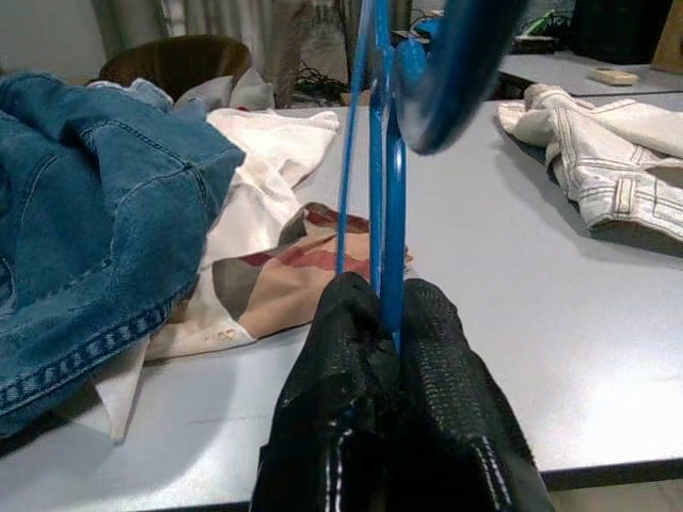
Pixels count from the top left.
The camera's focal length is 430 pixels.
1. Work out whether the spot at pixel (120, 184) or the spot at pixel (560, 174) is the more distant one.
spot at pixel (560, 174)
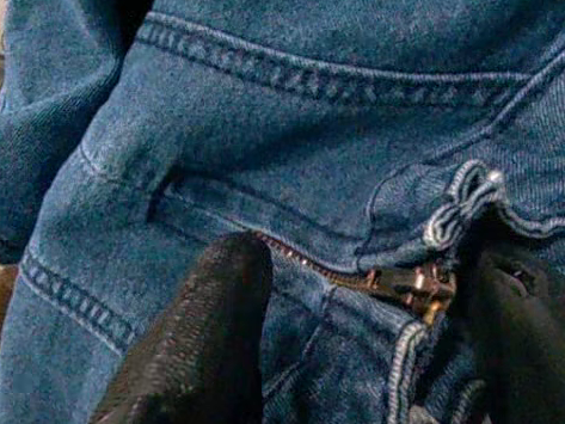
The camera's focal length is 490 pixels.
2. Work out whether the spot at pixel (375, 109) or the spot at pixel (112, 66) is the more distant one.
spot at pixel (112, 66)
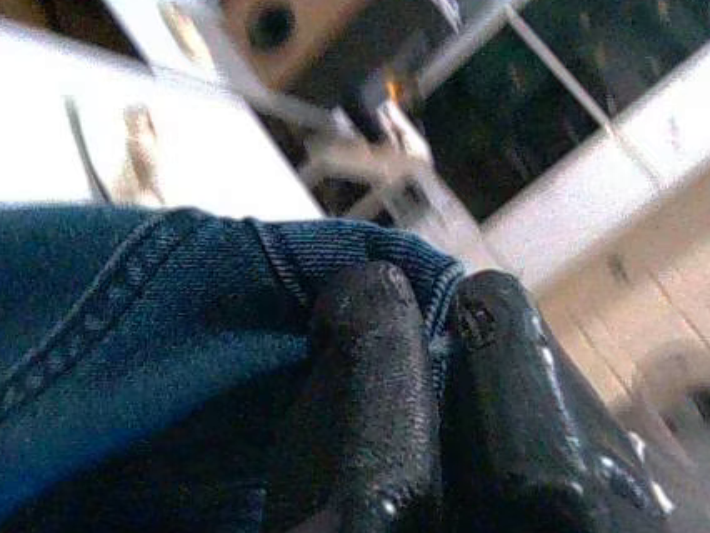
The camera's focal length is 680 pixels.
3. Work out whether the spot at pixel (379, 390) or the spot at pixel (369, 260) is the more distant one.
spot at pixel (369, 260)
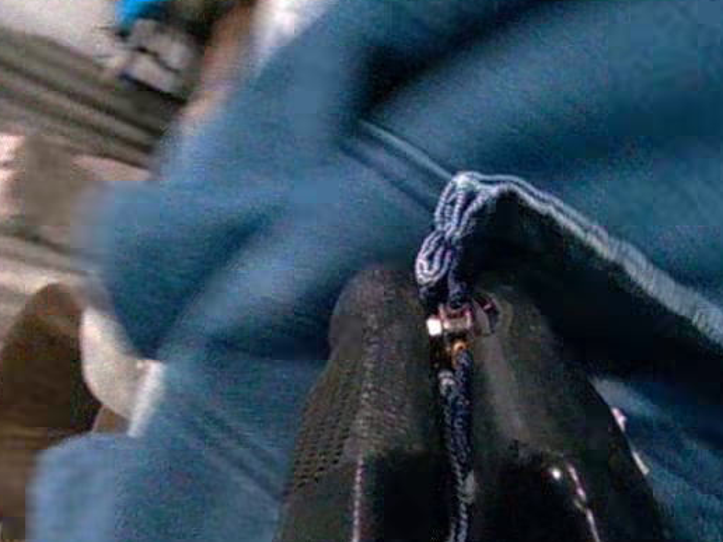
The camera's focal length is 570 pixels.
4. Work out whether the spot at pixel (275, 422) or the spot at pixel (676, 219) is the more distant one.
spot at pixel (275, 422)
